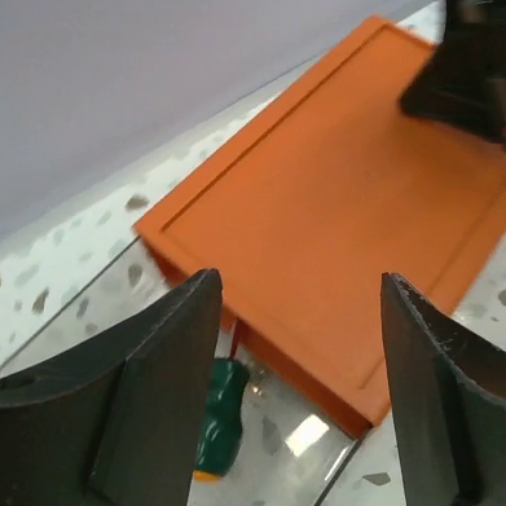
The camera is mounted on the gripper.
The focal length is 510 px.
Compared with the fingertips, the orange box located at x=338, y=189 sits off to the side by 1.5cm to the right.
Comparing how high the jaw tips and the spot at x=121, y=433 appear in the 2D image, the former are higher.
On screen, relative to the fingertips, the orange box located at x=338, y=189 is higher.
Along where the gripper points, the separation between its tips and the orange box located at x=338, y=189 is 11.7cm.
